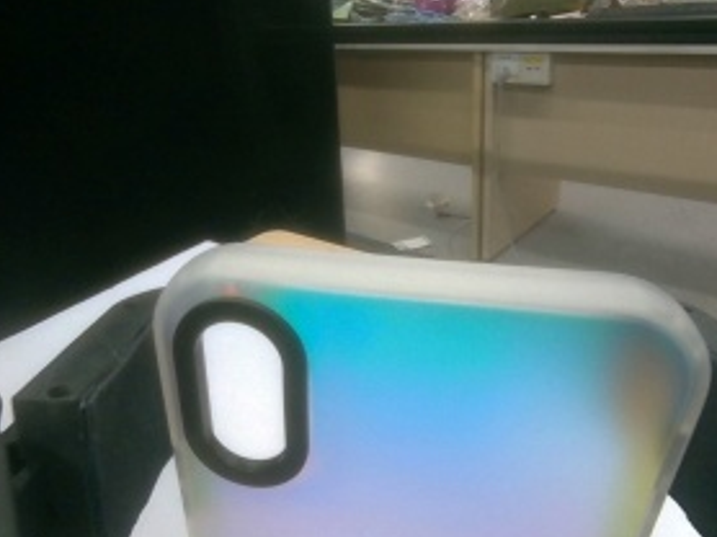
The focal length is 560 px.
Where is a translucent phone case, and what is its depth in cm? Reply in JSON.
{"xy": [432, 435], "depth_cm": 7.3}
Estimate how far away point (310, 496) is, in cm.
7.9
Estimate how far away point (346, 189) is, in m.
2.629
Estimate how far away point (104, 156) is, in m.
1.194
